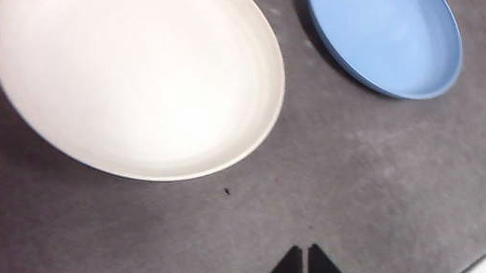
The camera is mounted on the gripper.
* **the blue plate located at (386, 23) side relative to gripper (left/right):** right
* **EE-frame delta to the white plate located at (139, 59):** left 12.9 centimeters / up 2.3 centimeters / forward 23.2 centimeters
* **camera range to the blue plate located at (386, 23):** 48.8 centimeters
